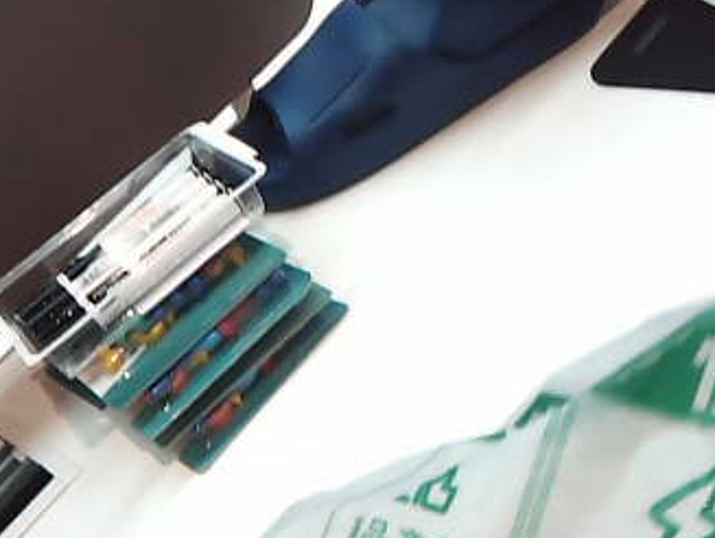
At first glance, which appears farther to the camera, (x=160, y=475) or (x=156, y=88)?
(x=156, y=88)

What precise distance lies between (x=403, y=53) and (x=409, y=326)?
18.6cm

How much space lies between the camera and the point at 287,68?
2.217 ft

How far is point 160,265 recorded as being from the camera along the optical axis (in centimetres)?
55.0

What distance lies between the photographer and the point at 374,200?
631 millimetres

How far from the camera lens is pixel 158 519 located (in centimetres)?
50.6

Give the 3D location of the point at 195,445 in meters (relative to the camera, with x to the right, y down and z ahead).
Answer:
(-0.088, 0.096, 0.530)

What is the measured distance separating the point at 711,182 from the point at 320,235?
227 mm

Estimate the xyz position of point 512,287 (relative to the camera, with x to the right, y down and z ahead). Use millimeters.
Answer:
(80, 10, 526)

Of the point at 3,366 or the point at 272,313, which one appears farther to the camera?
the point at 3,366

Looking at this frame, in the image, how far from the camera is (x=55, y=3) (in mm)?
638

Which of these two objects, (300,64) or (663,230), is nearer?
(663,230)

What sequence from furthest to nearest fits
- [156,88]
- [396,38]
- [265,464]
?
[156,88] → [396,38] → [265,464]

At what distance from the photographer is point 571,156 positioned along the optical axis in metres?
0.582

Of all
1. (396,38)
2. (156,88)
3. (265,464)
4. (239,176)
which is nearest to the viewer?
(265,464)

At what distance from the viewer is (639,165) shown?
555 millimetres

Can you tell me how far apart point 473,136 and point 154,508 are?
0.989ft

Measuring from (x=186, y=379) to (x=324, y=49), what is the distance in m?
0.248

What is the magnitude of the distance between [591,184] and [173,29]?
32.1 cm

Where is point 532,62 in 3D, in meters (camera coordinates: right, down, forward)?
(0.110, -0.130, 0.656)

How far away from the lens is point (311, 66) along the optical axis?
0.659 meters

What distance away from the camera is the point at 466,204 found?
1.935 feet

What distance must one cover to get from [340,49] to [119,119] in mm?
164
